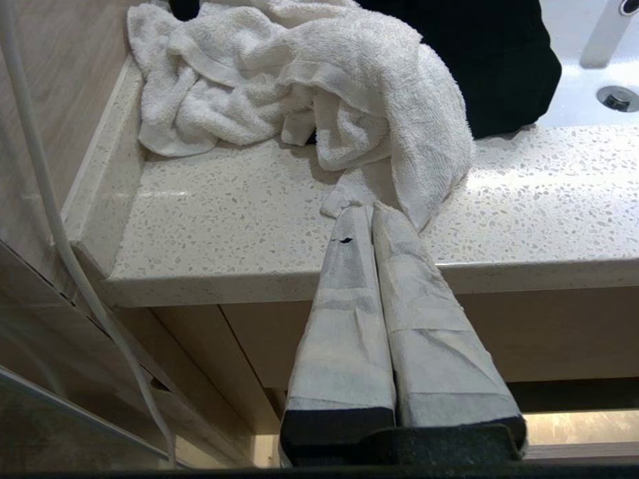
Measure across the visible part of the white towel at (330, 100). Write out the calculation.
Actual span ≈ 29.0 cm
Edge pixels: (128, 27), (472, 151)
Span in pixels = sqrt((472 - 128)^2 + (151 - 27)^2) = 366 px
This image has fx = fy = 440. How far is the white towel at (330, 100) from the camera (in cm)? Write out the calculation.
Distance from the camera = focal length * actual span / span in pixels = 440 * 29.0 / 366 = 34.9 cm
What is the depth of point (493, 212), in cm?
31.8
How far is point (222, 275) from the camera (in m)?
0.291
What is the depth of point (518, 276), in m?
0.304
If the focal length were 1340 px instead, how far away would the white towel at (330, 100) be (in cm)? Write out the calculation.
Distance from the camera = focal length * actual span / span in pixels = 1340 * 29.0 / 366 = 106.2 cm
